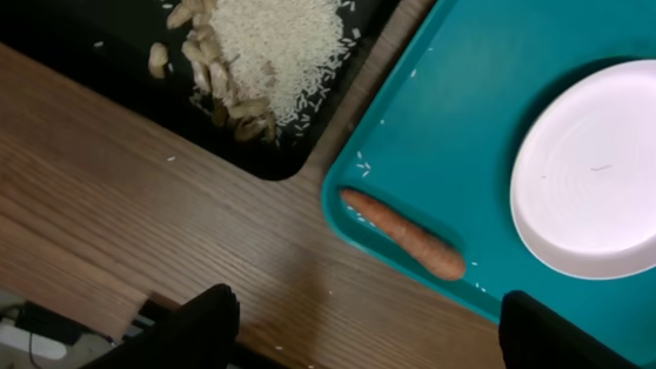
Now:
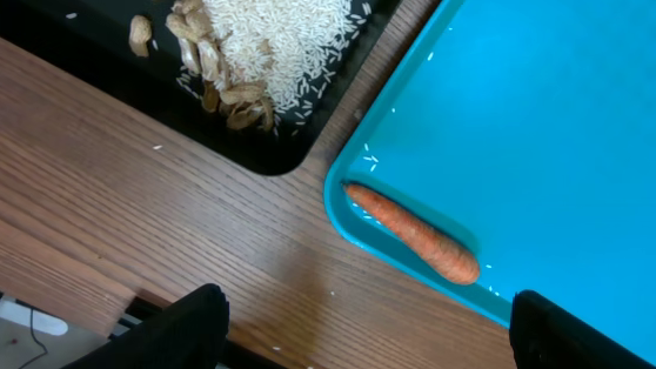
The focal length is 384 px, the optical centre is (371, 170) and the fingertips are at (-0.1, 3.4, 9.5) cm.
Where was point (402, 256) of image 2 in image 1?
[395, 256]
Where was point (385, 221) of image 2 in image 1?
[377, 222]
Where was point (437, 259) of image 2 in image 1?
[426, 256]
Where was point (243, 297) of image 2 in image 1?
[248, 299]
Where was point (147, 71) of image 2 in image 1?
[163, 91]
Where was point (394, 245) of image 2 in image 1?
[387, 245]
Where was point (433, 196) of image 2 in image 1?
[420, 199]
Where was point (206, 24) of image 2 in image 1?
[216, 49]
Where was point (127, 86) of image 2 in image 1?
[146, 104]
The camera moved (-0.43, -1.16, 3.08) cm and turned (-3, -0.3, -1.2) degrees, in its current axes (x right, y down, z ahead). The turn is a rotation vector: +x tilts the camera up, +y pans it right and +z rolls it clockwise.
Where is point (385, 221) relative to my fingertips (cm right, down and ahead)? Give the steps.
Same point in image 1: (377, 222)
Lens distortion: small
Corrected for the turn = (377, 222) rotated by (3, 0.3, 1.2) degrees = (378, 202)
Shift in y = 202 - 221 = -19 px
Pixels from centre = 202 - 170 = 32 px
Depth = (focal length * move down - pixels from centre * move ahead) / shift = (384 * (-1.16) - 32 * 3.08) / (-19) = (-445.44 - 98.56) / (-19) = -544 / (-19) = 28.6 cm
Right of the camera = (x - centre x) * depth / focal length = (385 - 371) * 28.6 / 384 = 1.0 cm
Down from the camera = (y - centre y) * depth / focal length = (221 - 170) * 28.6 / 384 = 3.8 cm
Offset = (right, down, depth) - fingertips = (1.0, 3.8, 28.6) - (-0.1, 3.4, 9.5) = (1.1, 0.4, 19.1) cm
Between the fingers? no
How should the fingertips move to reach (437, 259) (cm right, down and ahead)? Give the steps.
Same point in image 1: (426, 256)
Lens distortion: small
Corrected for the turn = (426, 256) rotated by (3, 0.3, 1.2) degrees = (426, 236)
Shift in y = 236 - 259 = -23 px
Pixels from centre = 236 - 170 = 66 px
Depth = (focal length * move down - pixels from centre * move ahead) / shift = (384 * (-1.16) - 66 * 3.08) / (-23) = (-445.44 - 203.28) / (-23) = -648.72 / (-23) = 28.2 cm
Right of the camera = (x - centre x) * depth / focal length = (437 - 371) * 28.2 / 384 = 4.8 cm
Down from the camera = (y - centre y) * depth / focal length = (259 - 170) * 28.2 / 384 = 6.5 cm
Offset = (right, down, depth) - fingertips = (4.8, 6.5, 28.2) - (-0.1, 3.4, 9.5) = (4.9, 3.1, 18.7) cm
Between the fingers? no
